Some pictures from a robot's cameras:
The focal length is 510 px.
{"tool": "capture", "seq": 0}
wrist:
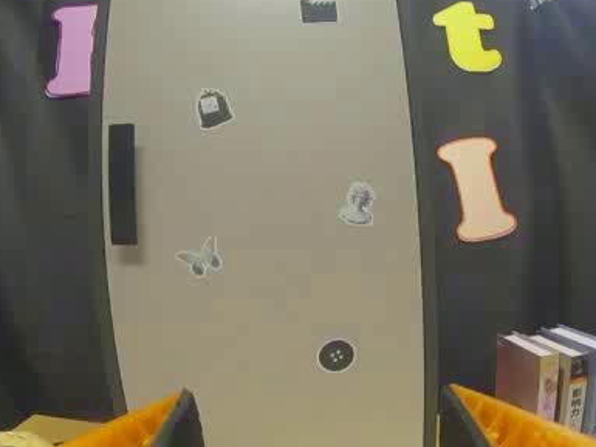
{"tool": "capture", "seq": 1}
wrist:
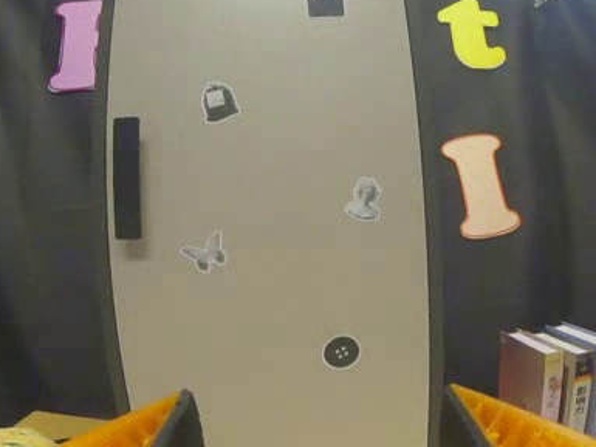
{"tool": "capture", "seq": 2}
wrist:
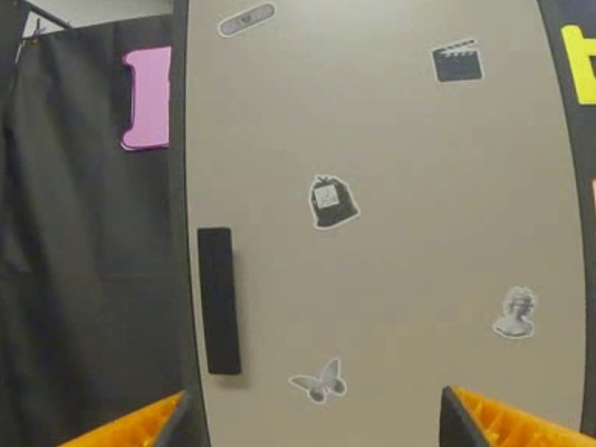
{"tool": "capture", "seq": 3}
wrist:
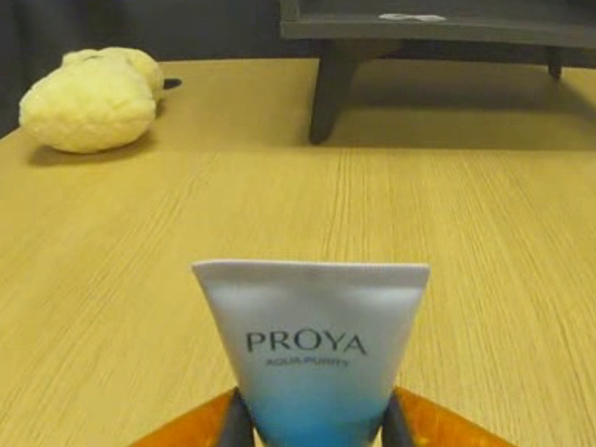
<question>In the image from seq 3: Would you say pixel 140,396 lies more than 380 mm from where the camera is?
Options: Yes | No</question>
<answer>No</answer>
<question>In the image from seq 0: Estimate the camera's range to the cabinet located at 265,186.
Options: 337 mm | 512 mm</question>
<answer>512 mm</answer>
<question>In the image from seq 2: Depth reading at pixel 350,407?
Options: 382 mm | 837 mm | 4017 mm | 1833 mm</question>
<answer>382 mm</answer>
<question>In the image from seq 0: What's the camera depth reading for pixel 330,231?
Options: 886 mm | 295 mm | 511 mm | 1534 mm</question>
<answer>511 mm</answer>
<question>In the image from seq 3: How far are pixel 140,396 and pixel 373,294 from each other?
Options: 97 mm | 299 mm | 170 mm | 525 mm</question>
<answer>170 mm</answer>
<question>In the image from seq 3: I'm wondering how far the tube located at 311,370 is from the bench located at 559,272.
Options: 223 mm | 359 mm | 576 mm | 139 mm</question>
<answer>223 mm</answer>
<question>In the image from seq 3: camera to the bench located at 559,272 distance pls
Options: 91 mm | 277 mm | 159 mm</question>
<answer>277 mm</answer>
